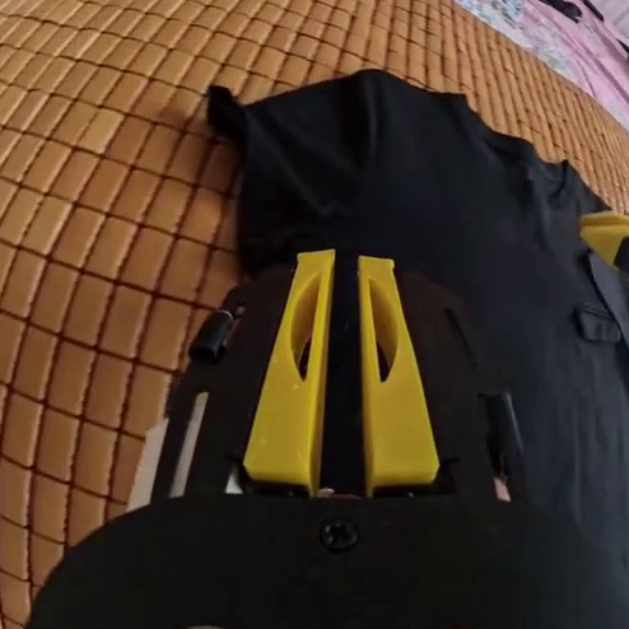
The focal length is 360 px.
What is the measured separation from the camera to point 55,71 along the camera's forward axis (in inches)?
8.49

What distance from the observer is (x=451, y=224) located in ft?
0.946

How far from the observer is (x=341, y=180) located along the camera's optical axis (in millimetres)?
264

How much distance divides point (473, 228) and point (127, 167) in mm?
291

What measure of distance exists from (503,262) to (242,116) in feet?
0.858

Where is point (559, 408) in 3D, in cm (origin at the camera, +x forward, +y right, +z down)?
(28.9, 22.9, 9.9)

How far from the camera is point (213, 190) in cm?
24.1

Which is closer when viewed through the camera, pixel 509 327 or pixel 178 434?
pixel 178 434

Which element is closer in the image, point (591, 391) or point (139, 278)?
point (139, 278)

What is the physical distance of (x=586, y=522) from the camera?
0.275m

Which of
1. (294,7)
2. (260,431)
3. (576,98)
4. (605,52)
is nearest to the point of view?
(260,431)

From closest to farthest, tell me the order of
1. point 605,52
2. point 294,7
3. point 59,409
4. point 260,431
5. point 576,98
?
point 260,431, point 59,409, point 294,7, point 576,98, point 605,52

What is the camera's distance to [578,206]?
0.372m

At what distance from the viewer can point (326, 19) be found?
0.312m

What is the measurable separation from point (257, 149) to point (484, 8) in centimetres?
61.1

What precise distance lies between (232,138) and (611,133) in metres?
0.740

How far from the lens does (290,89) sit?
0.905ft

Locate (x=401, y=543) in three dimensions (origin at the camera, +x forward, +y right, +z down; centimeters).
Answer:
(5.0, 1.3, 3.7)

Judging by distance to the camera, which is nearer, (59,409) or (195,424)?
(195,424)

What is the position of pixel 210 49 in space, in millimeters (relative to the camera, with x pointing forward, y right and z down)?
(261, -103, -235)

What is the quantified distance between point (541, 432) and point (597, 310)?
174mm

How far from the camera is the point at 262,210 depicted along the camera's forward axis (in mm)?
241
